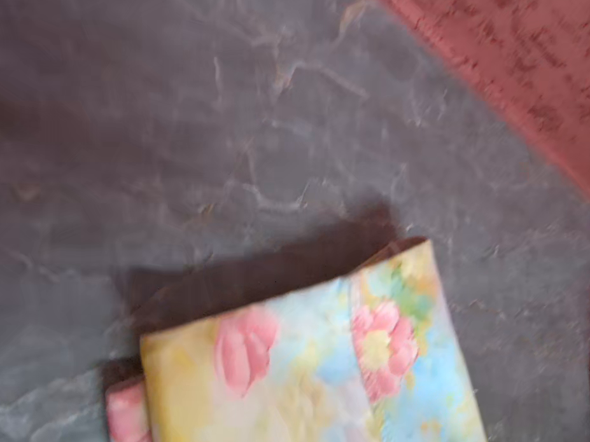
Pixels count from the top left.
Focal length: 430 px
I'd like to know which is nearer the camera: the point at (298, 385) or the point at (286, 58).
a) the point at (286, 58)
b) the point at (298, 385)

b) the point at (298, 385)

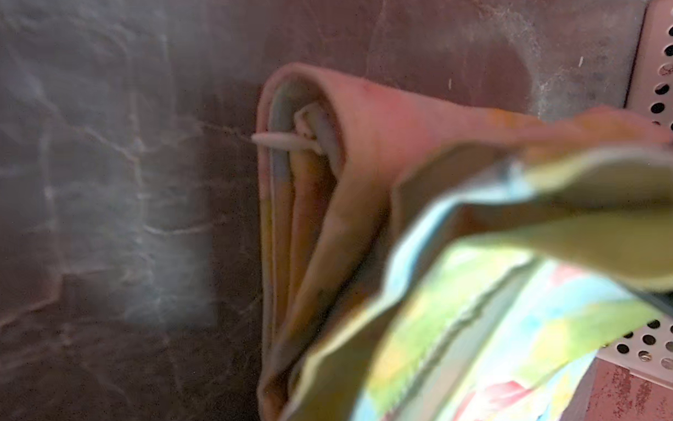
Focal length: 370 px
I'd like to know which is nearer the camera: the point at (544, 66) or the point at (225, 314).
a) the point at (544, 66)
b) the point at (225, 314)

b) the point at (225, 314)

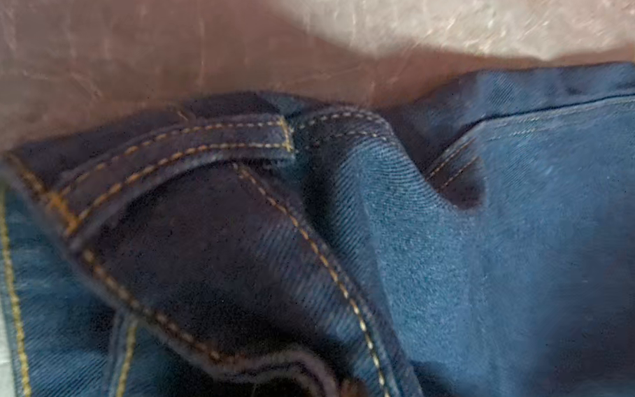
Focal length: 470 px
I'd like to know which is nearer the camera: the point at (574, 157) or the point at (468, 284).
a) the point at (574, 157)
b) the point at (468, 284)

b) the point at (468, 284)

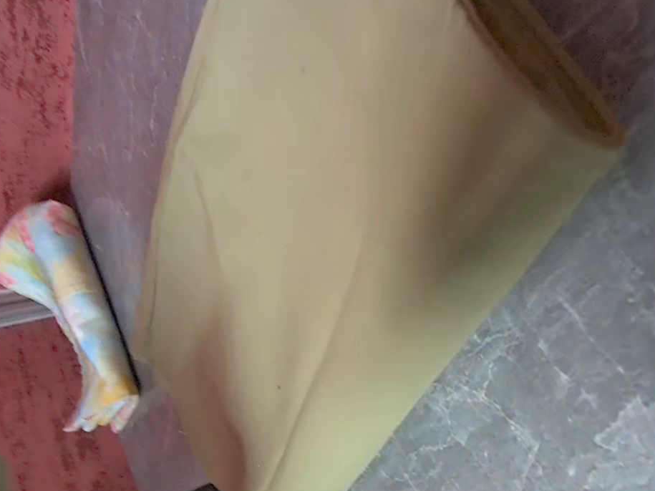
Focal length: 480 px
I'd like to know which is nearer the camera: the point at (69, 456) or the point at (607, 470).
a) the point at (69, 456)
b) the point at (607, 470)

b) the point at (607, 470)

